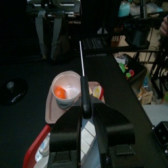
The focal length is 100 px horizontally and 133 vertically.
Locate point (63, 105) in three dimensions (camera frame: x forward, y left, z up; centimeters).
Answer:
(34.2, 6.8, -5.3)

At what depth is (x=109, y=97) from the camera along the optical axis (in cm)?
40.9

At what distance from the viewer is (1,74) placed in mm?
454

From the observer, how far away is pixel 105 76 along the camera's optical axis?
474mm

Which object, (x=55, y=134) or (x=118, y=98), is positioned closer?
(x=55, y=134)

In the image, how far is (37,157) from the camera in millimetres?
254

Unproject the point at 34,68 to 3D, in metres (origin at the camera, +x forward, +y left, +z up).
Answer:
(0.484, 0.236, 0.058)

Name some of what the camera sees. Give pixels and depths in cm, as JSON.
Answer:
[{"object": "pink cup", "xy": [66, 92], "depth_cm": 38.2}]

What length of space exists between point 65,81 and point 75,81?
0.137ft

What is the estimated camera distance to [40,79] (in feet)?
1.475

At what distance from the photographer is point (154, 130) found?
0.333 metres

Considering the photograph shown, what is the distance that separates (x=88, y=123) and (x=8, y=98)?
1.009 ft

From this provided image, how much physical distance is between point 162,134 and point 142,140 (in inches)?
2.30

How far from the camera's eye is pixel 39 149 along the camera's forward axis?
0.254 m

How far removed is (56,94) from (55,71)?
160 mm

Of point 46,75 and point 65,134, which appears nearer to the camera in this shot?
point 65,134

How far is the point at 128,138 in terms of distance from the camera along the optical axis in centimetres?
7.2

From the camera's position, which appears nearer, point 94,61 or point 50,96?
point 50,96
